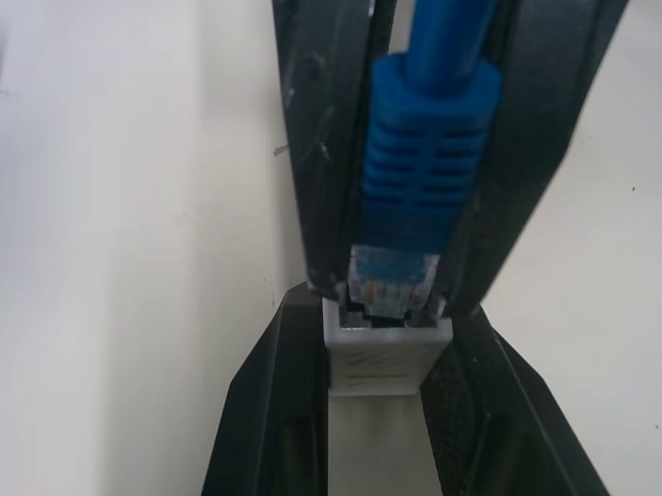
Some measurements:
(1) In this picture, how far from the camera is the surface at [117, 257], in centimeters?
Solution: 11.5 cm, roughly.
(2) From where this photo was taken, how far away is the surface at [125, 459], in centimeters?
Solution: 9.3 cm or so.
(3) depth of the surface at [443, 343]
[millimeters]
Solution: 67 mm from the camera.
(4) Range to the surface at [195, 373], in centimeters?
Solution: The depth is 10.0 cm.
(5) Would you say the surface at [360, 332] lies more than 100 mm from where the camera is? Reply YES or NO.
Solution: NO
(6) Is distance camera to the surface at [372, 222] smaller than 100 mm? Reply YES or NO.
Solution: YES
